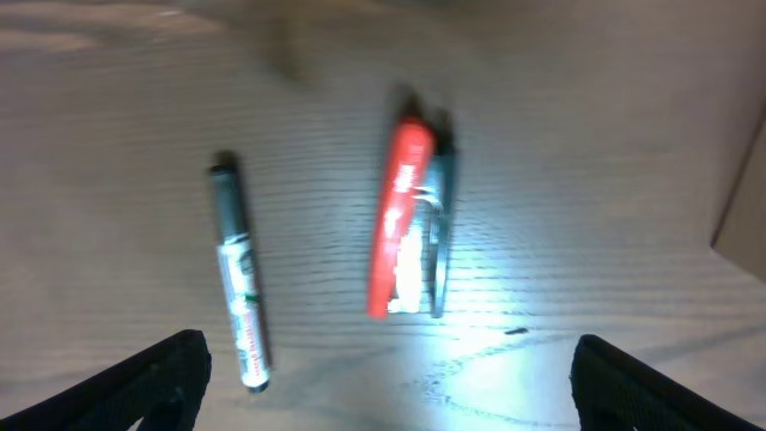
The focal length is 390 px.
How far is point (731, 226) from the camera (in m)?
0.194
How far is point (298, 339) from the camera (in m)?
0.233
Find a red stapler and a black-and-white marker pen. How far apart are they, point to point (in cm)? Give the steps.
Red stapler: at (413, 226), depth ≈ 18.7 cm
Black-and-white marker pen: at (235, 249), depth ≈ 19.6 cm
Gap in the image plane ≈ 9.0 cm
Depth gap = 19.6 - 18.7 = 0.9 cm
Distance = √(gap in the image plane² + depth gap²) = √(9.0² + 0.9²) = 9.0 cm
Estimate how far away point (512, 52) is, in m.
0.172
